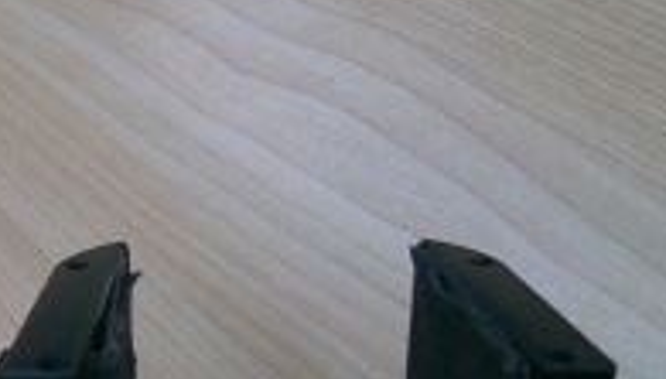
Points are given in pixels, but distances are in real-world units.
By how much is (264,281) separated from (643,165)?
8.9cm

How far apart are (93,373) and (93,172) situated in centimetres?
12.1

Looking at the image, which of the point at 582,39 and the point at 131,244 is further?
the point at 582,39

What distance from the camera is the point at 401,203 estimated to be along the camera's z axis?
178mm

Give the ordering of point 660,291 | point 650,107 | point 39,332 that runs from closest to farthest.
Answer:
1. point 39,332
2. point 660,291
3. point 650,107

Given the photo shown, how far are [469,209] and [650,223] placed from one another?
0.04 metres

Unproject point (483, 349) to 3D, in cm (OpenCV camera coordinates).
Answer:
(1.5, 1.7, 8.0)

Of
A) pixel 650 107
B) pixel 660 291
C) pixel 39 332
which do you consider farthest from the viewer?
pixel 650 107

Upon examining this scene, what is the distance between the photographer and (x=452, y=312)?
0.289 feet

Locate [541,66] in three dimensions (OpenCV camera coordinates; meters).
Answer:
(0.050, -0.030, 0.195)

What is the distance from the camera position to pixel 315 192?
180 millimetres

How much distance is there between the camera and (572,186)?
0.18 m

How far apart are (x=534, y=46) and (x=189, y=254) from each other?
10.0 centimetres

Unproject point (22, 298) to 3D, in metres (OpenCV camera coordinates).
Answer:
(-0.075, 0.026, 0.169)

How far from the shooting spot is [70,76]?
20.0 centimetres

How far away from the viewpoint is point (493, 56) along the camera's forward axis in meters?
0.20

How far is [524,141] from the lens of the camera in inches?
7.29

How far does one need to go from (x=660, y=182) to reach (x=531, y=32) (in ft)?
0.16

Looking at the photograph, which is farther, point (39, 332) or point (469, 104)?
point (469, 104)

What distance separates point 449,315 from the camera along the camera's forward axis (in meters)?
0.09

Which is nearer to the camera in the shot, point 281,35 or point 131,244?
point 131,244

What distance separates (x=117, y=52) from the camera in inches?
7.98
